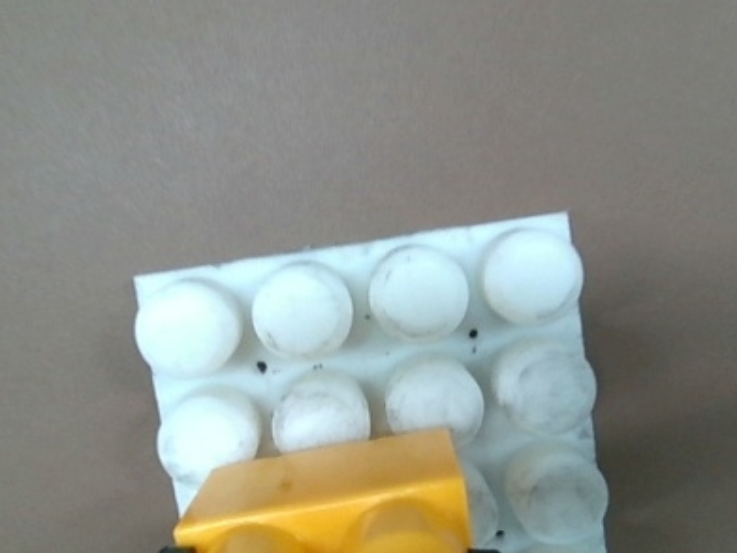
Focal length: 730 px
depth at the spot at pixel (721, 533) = 22.7 cm.
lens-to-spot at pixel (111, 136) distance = 21.2 cm.
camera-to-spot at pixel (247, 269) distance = 21.1 cm.
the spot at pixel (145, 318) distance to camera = 19.6 cm.
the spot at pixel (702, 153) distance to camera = 21.7 cm.
